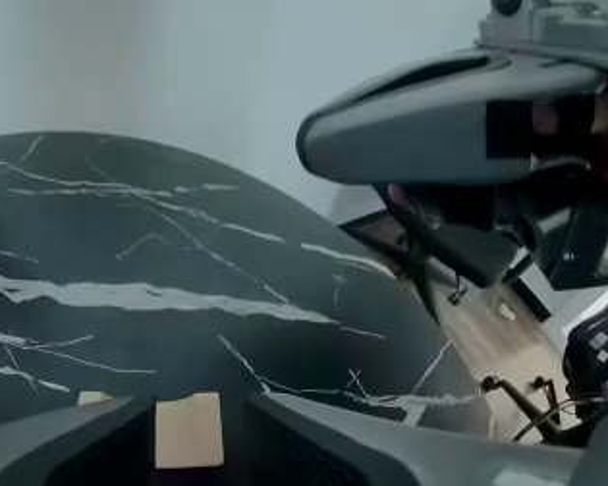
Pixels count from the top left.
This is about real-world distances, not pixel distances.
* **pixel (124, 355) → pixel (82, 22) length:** 47 cm
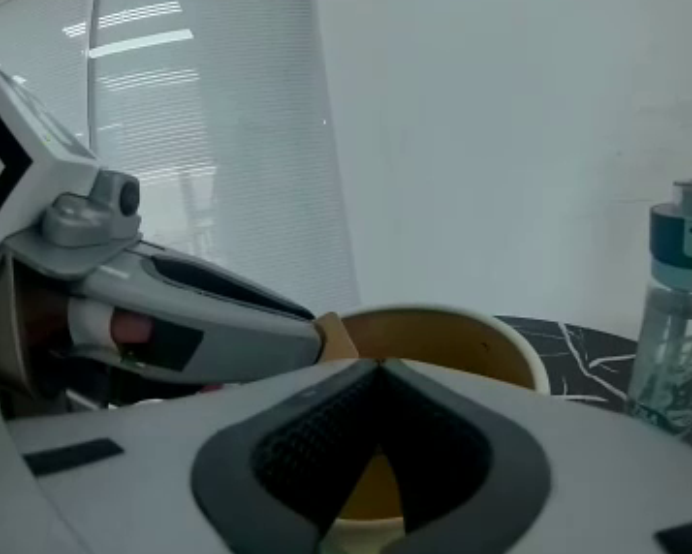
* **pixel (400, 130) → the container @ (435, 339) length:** 100 cm
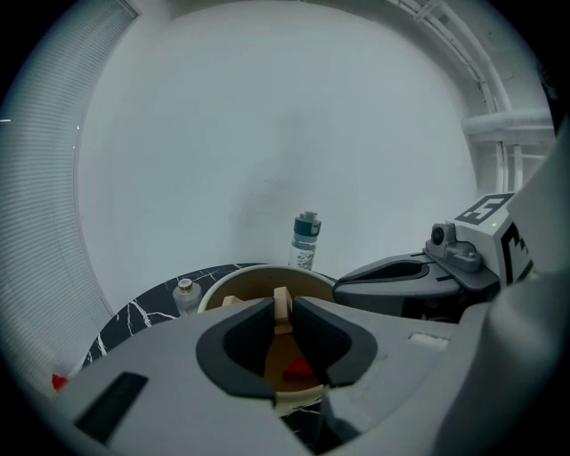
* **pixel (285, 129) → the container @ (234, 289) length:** 63 cm
